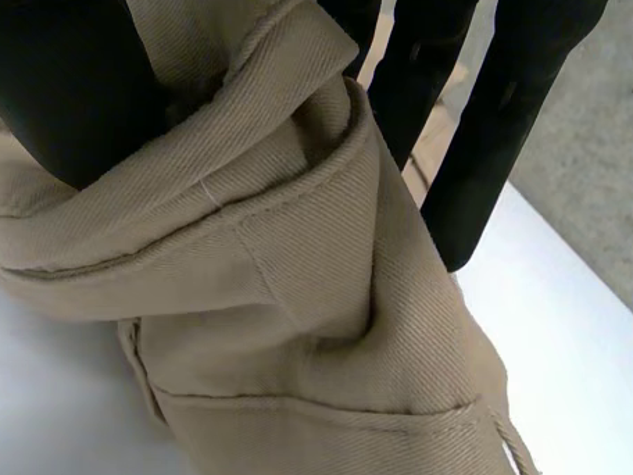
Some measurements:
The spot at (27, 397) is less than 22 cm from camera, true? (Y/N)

Y

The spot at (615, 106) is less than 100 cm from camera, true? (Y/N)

Y

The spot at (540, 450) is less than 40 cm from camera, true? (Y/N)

Y

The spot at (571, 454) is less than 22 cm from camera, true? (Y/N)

N

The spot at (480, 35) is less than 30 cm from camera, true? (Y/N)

N

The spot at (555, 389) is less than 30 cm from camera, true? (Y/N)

N

